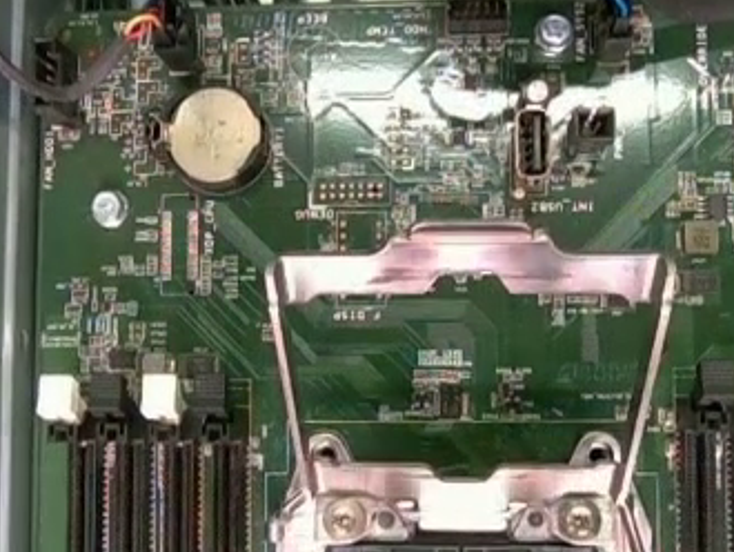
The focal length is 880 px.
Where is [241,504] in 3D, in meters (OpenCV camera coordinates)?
(-0.026, 0.047, 0.178)

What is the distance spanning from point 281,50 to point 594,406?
100mm

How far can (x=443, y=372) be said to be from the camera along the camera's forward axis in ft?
0.591

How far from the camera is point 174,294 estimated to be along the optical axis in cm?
18.8

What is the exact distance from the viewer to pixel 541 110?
17.2 cm

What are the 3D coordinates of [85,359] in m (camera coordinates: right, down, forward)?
(-0.060, 0.018, 0.188)

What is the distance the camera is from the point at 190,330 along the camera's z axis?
0.613 ft

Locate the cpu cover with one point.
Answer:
[470,261]

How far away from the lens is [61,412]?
16.9 cm

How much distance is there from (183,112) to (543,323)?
0.284 feet

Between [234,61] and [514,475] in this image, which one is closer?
[514,475]

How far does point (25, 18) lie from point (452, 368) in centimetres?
11.7

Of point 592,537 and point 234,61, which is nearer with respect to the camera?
point 592,537

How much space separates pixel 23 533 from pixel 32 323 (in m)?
0.044

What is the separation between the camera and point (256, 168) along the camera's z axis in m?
0.187

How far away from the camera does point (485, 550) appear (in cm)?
17.0

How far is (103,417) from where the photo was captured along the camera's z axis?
0.566ft
